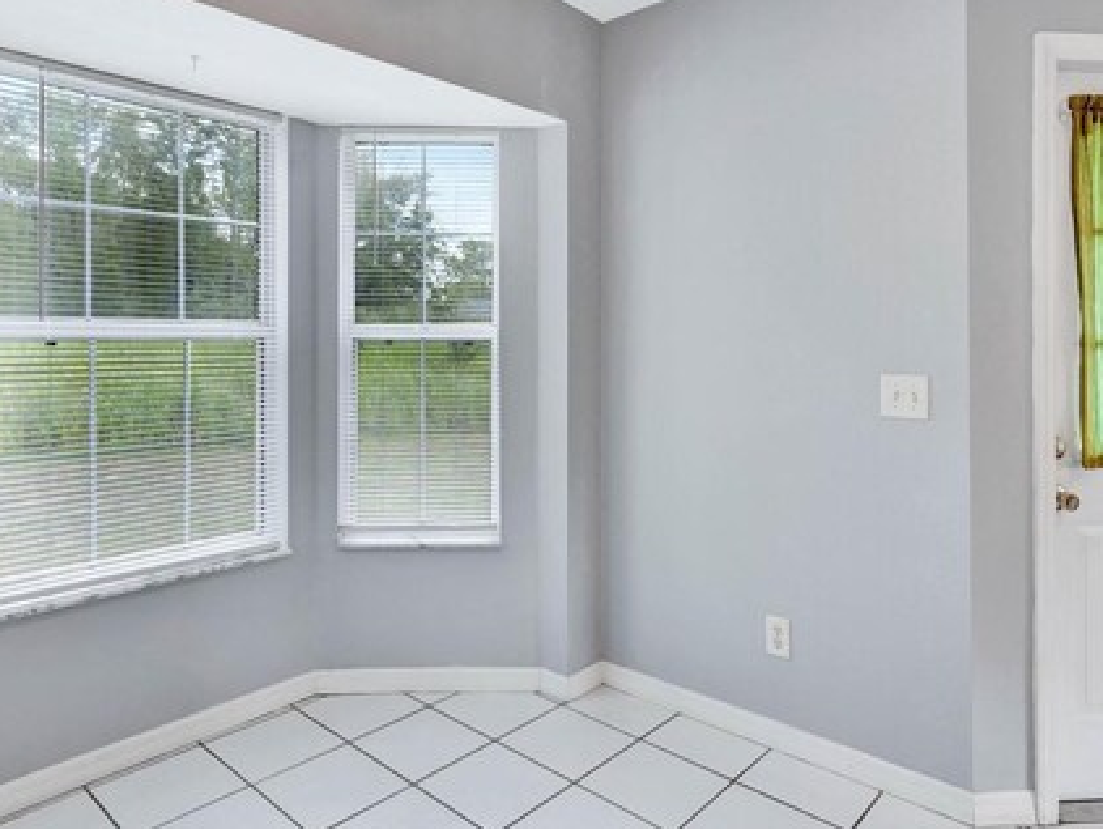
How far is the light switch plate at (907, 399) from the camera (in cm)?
214.1
